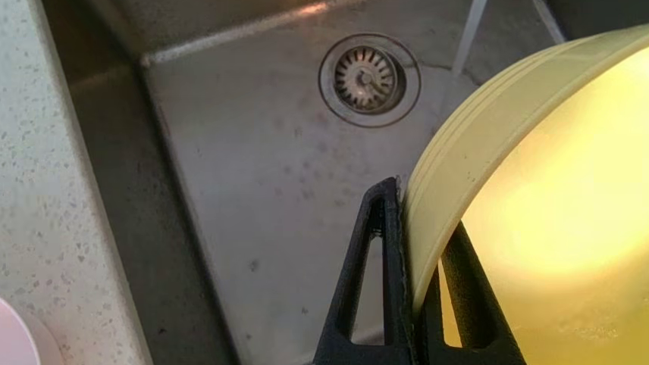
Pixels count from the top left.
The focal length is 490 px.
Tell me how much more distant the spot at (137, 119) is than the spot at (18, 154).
About 7.1 inches
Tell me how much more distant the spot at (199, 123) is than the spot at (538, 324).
About 15.0 inches
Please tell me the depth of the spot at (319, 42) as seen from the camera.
About 23.0 inches
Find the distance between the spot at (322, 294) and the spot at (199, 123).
About 9.1 inches
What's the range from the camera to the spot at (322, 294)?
About 19.6 inches
